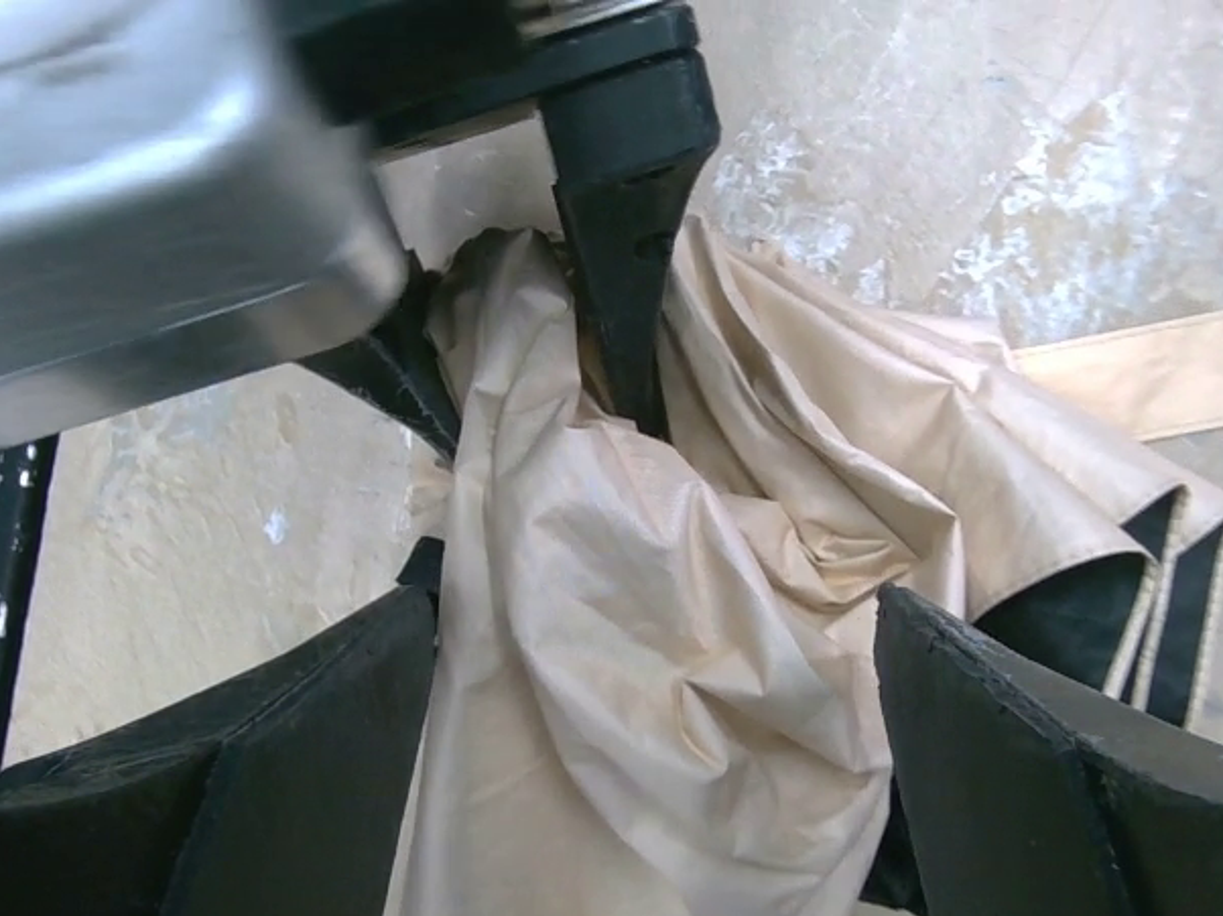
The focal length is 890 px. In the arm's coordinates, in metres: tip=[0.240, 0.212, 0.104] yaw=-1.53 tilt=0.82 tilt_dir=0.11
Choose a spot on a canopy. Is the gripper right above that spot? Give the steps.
Canopy: at (657, 671)
Where the gripper would land: (653, 652)
Offset right in the picture ~ 0.001 m
Offset up in the picture ~ -0.003 m
Picture right, in the arm's axes = (cos(yaw), sin(yaw)) = (cos(-1.53), sin(-1.53)) = (0.041, -0.999)
Picture up, in the arm's axes = (-sin(yaw), cos(yaw)) = (0.999, 0.041)
Move = offset right * picture right + offset up * picture up = 0.001 * (0.041, -0.999) + (-0.003) * (0.999, 0.041) = (-0.003, -0.001) m
Goal = tip + move = (0.240, 0.212) + (-0.003, -0.001) = (0.237, 0.211) m
Distance to move = sqrt((-0.003)**2 + (-0.001)**2) = 0.003 m
Lined up (within 0.02 m)? 0.003 < 0.02, so yes
